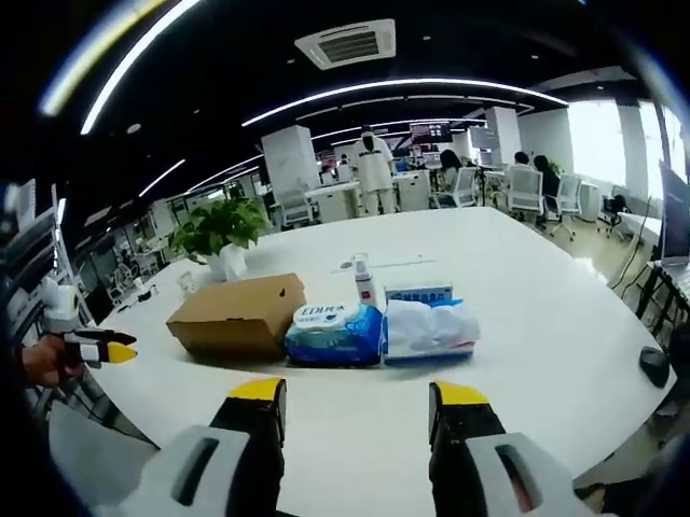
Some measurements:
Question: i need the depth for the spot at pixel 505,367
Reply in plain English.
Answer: Looking through the camera, the spot at pixel 505,367 is about 9.9 in away.

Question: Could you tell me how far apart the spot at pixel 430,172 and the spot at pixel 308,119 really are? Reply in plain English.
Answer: Taking depth into account, the spot at pixel 430,172 and the spot at pixel 308,119 are 138.2 in apart.

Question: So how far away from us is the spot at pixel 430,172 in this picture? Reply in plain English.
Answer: The estimated depth of the spot at pixel 430,172 from the camera is 132.8 in.

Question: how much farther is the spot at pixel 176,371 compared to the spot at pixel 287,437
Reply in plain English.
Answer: The spot at pixel 176,371 is farther from the camera than the spot at pixel 287,437 by 4.8 in.

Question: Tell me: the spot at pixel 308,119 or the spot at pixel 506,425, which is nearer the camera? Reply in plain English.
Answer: Measured from the camera, the closer of the spot at pixel 308,119 and the spot at pixel 506,425 is the spot at pixel 506,425.

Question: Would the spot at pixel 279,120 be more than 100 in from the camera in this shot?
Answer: yep

